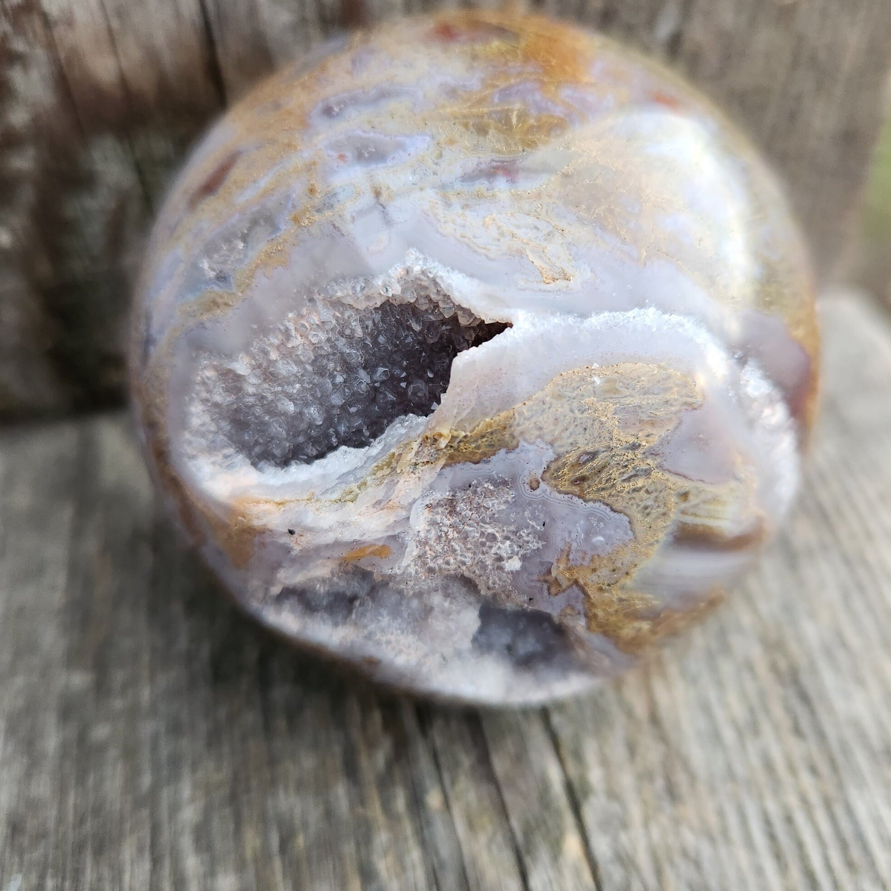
Euclidean the geode cave opening near (341, 377)–the sparkling druzy crystal near (475, 352): 1.3 centimeters
point (577, 773) depth (from camera): 13.8 centimeters
range point (341, 420) to point (577, 773): 4.9 centimeters
